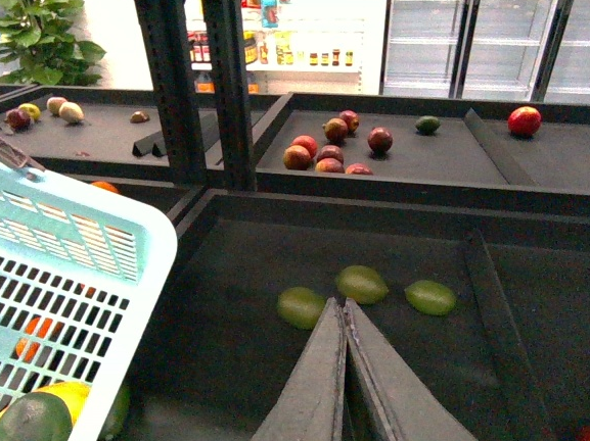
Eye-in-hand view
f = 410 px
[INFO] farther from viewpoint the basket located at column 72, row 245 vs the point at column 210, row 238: the point at column 210, row 238
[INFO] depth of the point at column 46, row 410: 13.5 inches
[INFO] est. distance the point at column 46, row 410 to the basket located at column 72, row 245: 5.8 inches
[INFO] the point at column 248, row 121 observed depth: 34.7 inches
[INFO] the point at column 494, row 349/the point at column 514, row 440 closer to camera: the point at column 514, row 440
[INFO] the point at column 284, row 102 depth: 57.0 inches
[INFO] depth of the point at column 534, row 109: 48.5 inches
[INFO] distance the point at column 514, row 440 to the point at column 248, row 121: 28.4 inches
